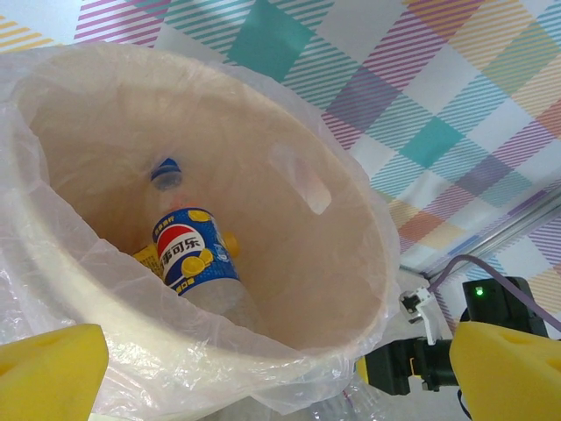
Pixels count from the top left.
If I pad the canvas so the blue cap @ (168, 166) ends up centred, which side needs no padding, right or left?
right
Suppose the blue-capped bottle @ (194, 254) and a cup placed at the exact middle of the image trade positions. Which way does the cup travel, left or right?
left
